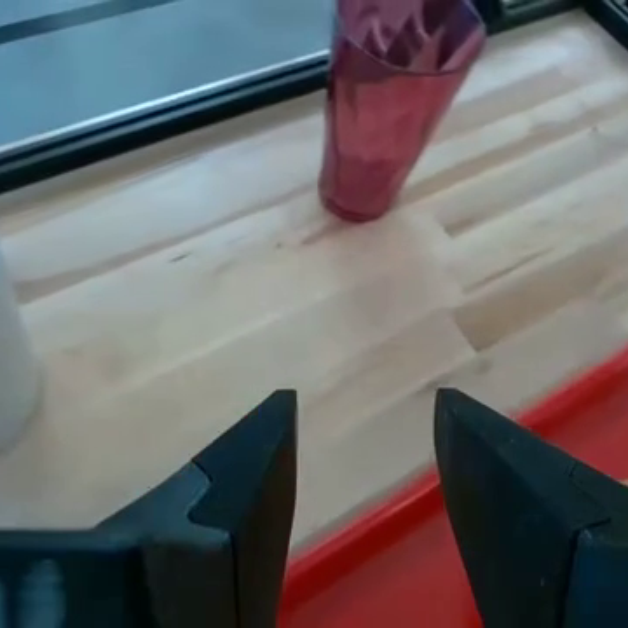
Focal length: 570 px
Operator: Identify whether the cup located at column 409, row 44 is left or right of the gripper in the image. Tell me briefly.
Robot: Right, I think.
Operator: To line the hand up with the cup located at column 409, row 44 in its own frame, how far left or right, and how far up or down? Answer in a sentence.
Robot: It's 0.044 m right and 0.097 m up in the gripper's frame.
